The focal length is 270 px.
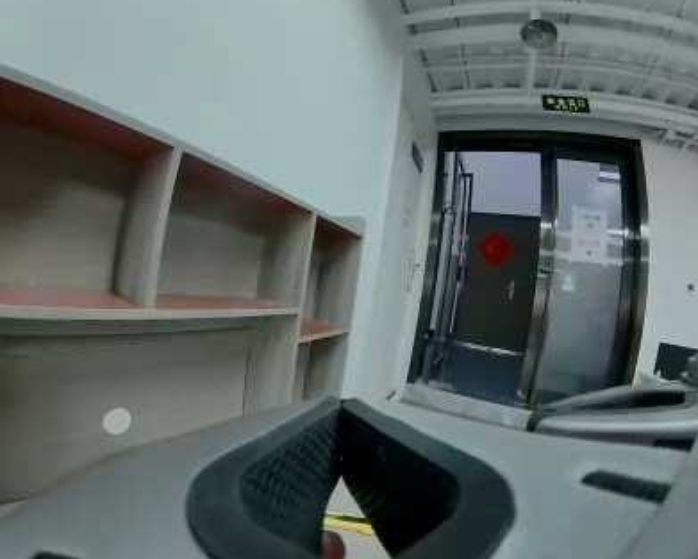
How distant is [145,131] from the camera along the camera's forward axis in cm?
23.6

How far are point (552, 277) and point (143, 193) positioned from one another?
2.572m

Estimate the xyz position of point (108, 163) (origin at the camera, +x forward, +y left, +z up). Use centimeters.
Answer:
(28.4, 34.4, 16.5)

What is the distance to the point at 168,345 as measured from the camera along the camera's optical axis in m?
0.424

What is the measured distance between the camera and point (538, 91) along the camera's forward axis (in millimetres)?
1530

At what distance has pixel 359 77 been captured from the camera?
0.854 m

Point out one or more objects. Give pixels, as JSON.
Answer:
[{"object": "knife", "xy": [349, 524]}]

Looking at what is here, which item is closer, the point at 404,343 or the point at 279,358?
the point at 279,358

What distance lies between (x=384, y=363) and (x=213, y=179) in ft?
5.203

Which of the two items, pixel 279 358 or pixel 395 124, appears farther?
pixel 395 124

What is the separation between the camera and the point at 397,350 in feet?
6.622

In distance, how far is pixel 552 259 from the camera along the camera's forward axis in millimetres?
1952

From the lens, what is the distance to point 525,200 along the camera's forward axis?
6.827ft

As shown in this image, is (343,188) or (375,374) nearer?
(343,188)

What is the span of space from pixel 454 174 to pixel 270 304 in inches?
92.01

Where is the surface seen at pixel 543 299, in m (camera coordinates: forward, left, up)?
(1.978, -1.624, -0.173)

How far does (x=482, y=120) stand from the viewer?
2.002 metres

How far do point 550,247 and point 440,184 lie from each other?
1.104 metres
